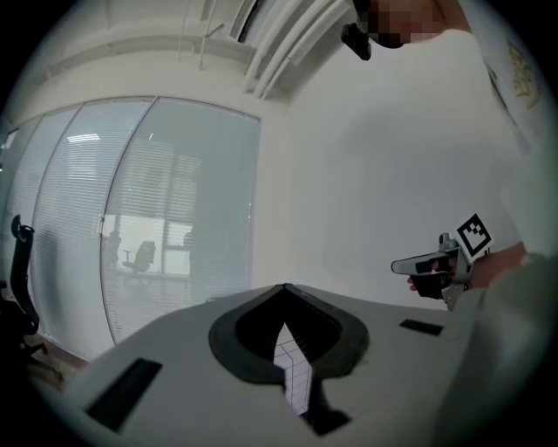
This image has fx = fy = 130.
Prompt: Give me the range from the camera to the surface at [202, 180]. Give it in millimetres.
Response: ~837 mm

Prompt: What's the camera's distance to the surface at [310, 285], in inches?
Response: ~29.7 in

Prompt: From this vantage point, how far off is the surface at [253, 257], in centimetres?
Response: ~91.9 cm

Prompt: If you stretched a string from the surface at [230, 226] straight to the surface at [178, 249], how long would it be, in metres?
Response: ~0.381 m

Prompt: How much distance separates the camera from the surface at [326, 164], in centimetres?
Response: ~75.1 cm

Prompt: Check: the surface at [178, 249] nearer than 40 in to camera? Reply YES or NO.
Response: YES

